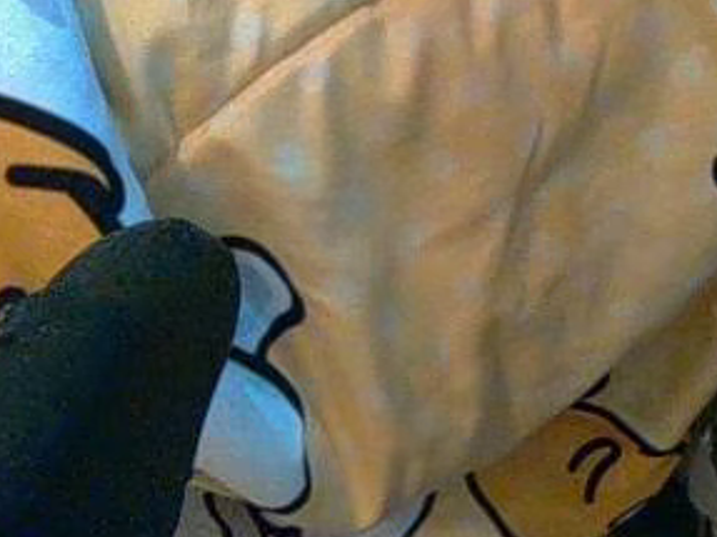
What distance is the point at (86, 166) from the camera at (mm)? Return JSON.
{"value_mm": 261}
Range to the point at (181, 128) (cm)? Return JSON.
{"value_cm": 27.9}
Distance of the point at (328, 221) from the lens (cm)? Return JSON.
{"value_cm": 30.1}
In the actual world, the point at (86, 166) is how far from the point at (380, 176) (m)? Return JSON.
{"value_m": 0.082}
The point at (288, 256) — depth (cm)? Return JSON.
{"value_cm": 31.0}
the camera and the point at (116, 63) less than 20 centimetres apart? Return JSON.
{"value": false}
